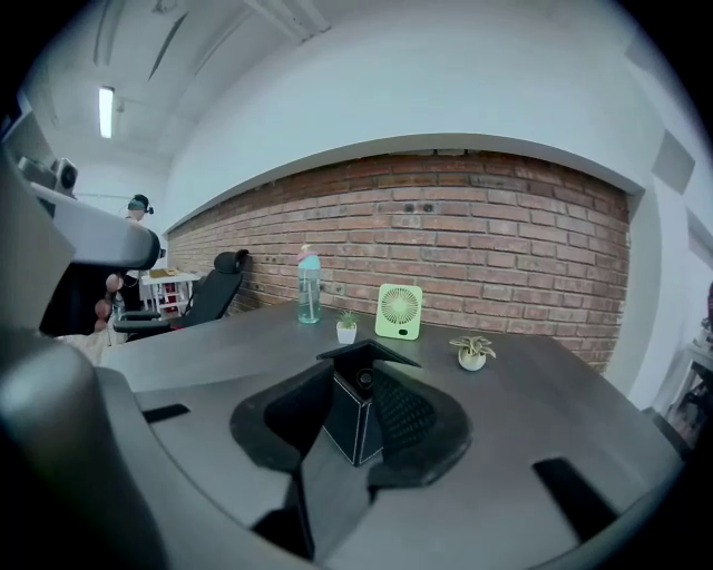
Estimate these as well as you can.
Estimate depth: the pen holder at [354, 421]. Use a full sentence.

In camera coordinates, the pen holder at [354, 421] has a depth of 131 millimetres.

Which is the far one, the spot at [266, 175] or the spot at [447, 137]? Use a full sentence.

Seen from the camera, of the spot at [266, 175] and the spot at [447, 137] the further one is the spot at [266, 175].

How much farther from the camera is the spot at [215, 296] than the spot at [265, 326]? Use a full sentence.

Taking the spot at [265, 326] as the reference, the spot at [215, 296] is farther away by 315 millimetres.

